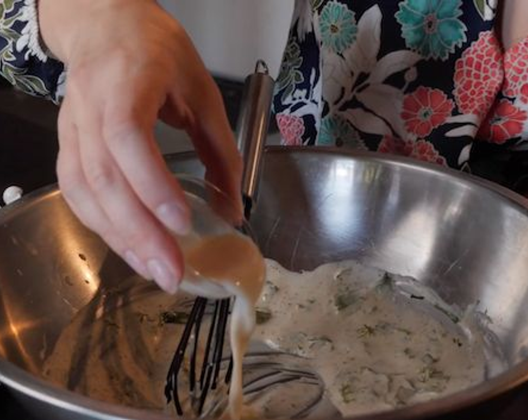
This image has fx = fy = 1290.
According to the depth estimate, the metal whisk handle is 84.3 centimeters from the camera.
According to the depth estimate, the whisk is 79.4 centimeters from the camera.
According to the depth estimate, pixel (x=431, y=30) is 93.2 centimeters from the camera.
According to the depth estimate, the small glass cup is 66.7 centimeters from the camera.
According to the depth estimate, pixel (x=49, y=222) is 83.6 centimeters from the camera.
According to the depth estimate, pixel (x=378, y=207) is 89.2 centimeters from the camera.
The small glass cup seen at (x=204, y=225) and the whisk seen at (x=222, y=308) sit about 13.8 centimeters from each other.
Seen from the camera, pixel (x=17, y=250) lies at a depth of 81.2 centimeters.
